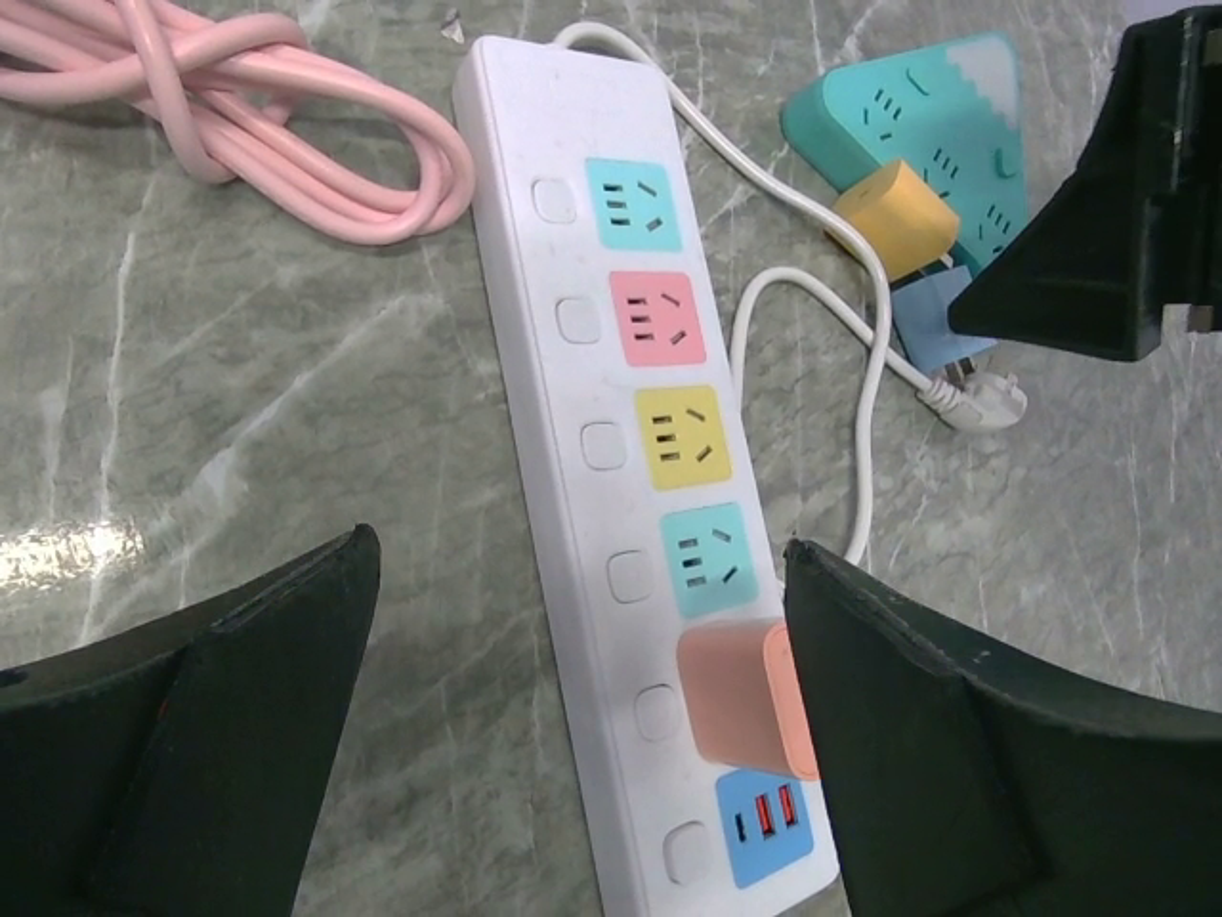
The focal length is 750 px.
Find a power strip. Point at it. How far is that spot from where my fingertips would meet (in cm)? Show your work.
Where the fingertips would meet: at (578, 552), depth ≈ 14.9 cm
Power strip: at (642, 501), depth ≈ 24.0 cm
Ahead = object depth - fingertip depth = 24.0 - 14.9 = 9.1 cm
Right of the fingertips ≈ 1.7 cm
Down from the fingertips ≈ -0.5 cm
Straight-line distance = sqrt(ahead^2 + right^2 + down^2) = sqrt(9.1^2 + 1.7^2 + (-0.5)^2) = 9.3 cm
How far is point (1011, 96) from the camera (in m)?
0.38
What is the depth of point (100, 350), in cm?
20.1
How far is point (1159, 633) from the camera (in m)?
0.43
